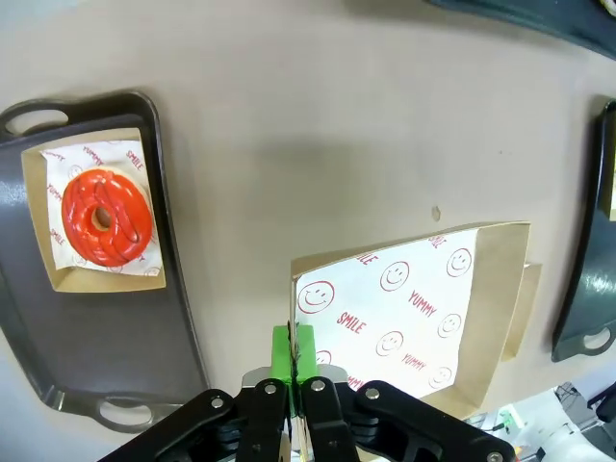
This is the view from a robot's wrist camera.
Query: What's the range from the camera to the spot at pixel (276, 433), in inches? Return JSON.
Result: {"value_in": 3.2}
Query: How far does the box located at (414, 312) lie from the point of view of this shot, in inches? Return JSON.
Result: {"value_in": 6.9}
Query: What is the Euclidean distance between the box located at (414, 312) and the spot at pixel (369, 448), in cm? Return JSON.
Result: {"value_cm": 9.7}
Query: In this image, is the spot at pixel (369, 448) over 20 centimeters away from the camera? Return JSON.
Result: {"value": false}
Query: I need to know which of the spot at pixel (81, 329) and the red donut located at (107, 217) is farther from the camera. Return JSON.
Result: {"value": "spot at pixel (81, 329)"}
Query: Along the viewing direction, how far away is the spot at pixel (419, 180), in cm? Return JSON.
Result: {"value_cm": 32.9}
